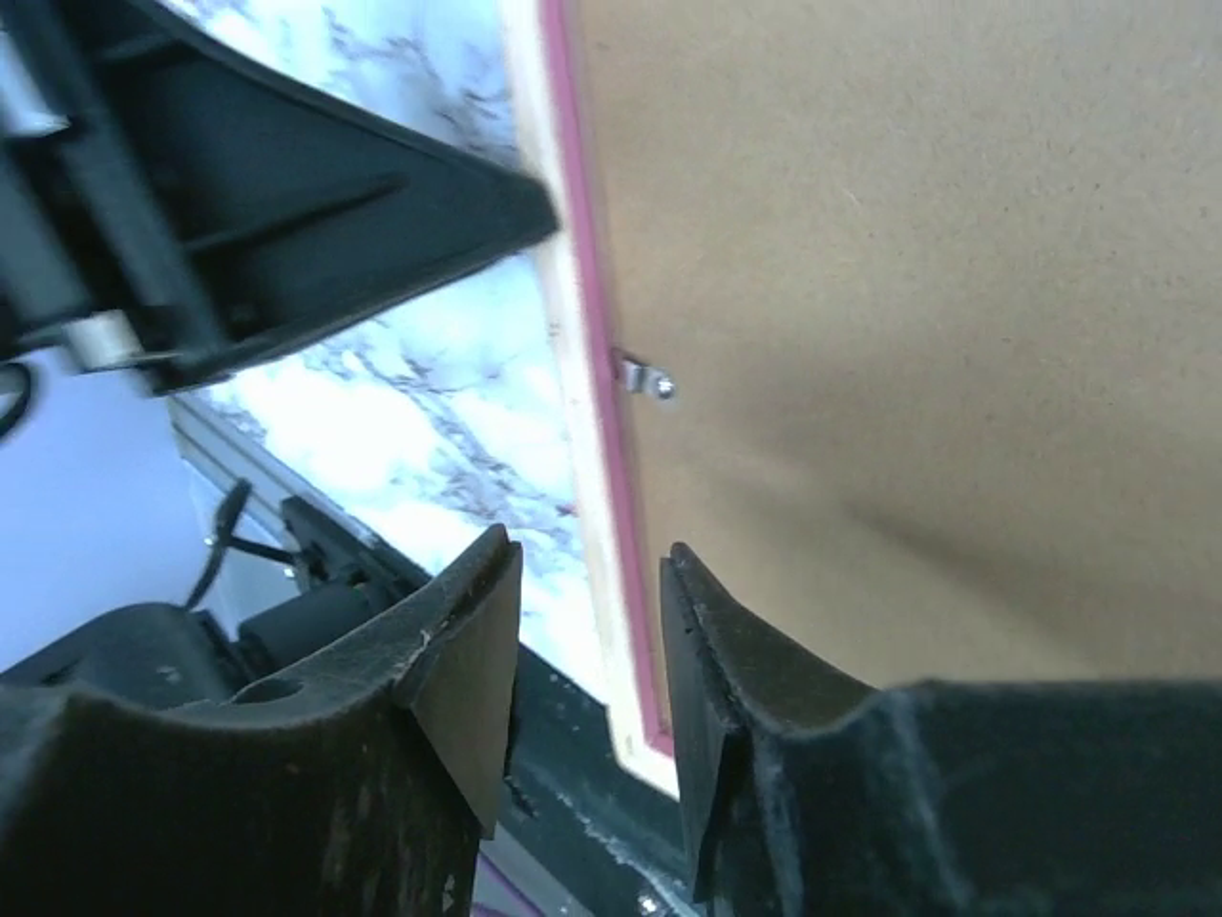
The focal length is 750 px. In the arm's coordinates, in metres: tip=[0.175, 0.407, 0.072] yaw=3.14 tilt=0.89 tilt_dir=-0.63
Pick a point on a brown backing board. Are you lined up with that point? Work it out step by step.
Brown backing board: at (913, 234)
Spot straight below the gripper: (737, 486)
Error right in the image ~ 0.036 m
Error up in the image ~ 0.061 m
Image right, in the arm's axes = (cos(yaw), sin(yaw)) = (cos(3.14), sin(3.14)) = (-1.000, 0.002)
Image up, in the arm's axes = (-sin(yaw), cos(yaw)) = (-0.002, -1.000)
Move = error right * image right + error up * image up = 0.036 * (-1.000, 0.002) + 0.061 * (-0.002, -1.000) = (-0.036, -0.061) m
New position = tip + move = (0.175, 0.407) + (-0.036, -0.061) = (0.139, 0.346) m
Distance to move = sqrt((-0.036)**2 + (-0.061)**2) = 0.071 m
Lined up (within 0.02 m)? 0.071 >= 0.02, so no
